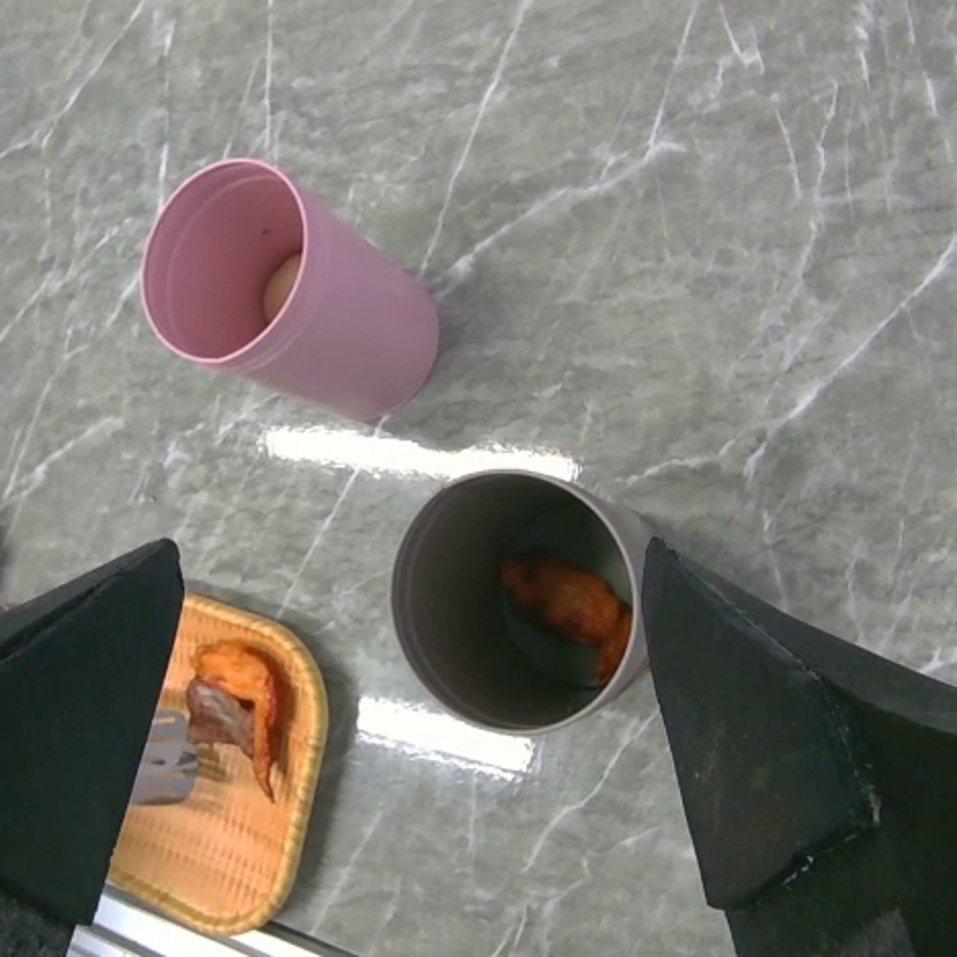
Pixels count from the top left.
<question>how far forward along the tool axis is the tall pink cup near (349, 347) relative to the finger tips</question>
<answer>10in.</answer>
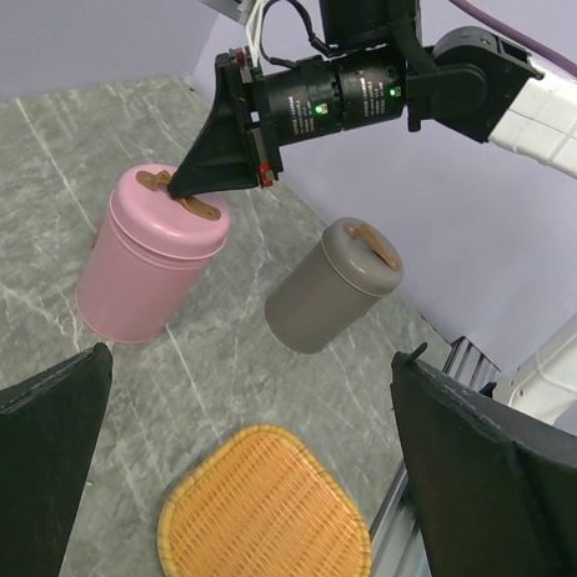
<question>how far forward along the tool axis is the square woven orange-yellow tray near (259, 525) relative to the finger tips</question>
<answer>2in.</answer>
